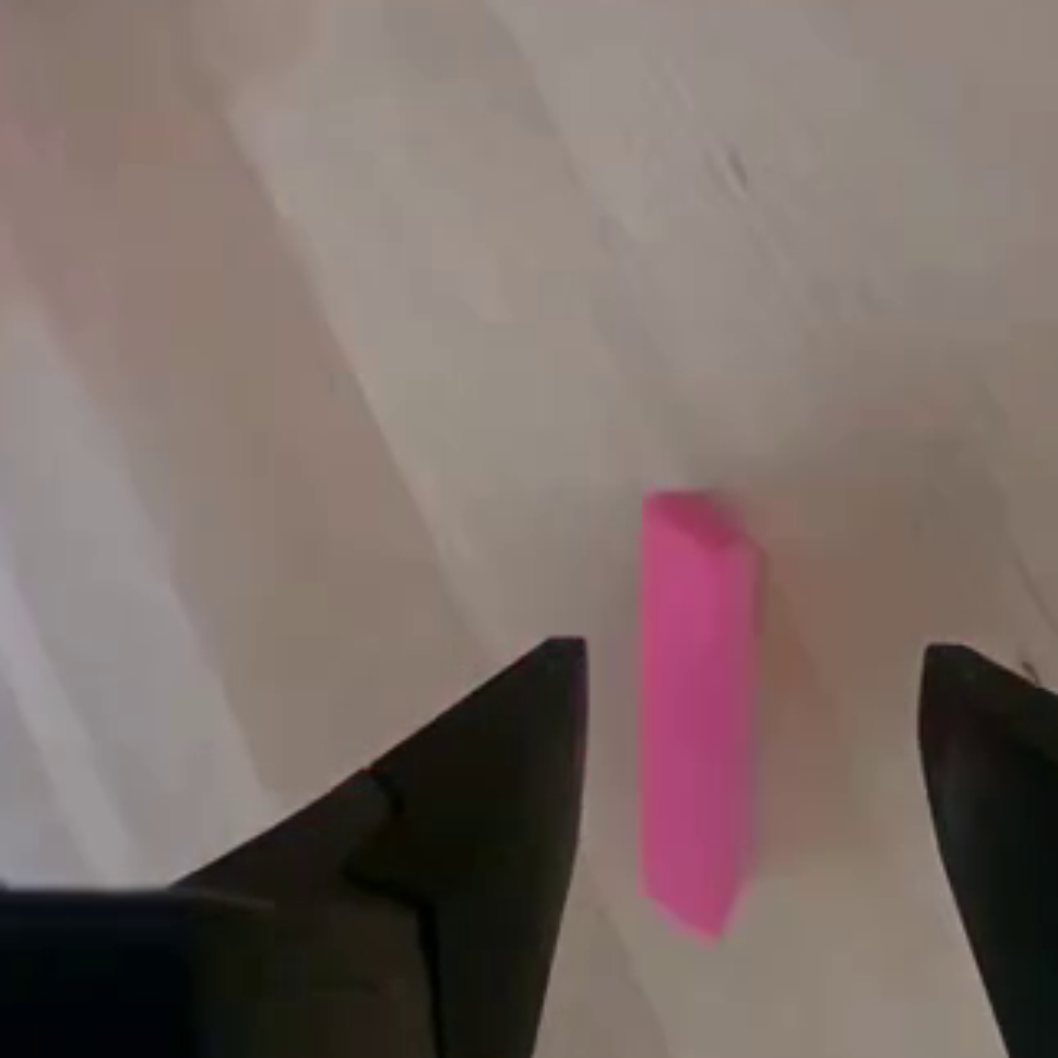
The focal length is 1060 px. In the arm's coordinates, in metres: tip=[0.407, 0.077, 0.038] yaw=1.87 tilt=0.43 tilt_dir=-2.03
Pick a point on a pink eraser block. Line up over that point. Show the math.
Pink eraser block: pixel (696, 551)
Spot straight below the gripper: (819, 624)
Offset right in the image: about -0.015 m
Offset up in the image: about 0.011 m
Image right, in the arm's axes = (cos(yaw), sin(yaw)) = (cos(1.87), sin(1.87)) = (-0.295, 0.956)
Image up, in the arm's axes = (-sin(yaw), cos(yaw)) = (-0.956, -0.295)
Move = offset right * image right + offset up * image up = -0.015 * (-0.295, 0.956) + 0.011 * (-0.956, -0.295) = (-0.006, -0.018) m
Target = tip + move = (0.407, 0.077) + (-0.006, -0.018) = (0.401, 0.059) m
Distance to move = sqrt((-0.006)^2 + (-0.018)^2) = 0.019 m
Lined up before moving (within 0.02 m)? 0.019 < 0.02, so yes
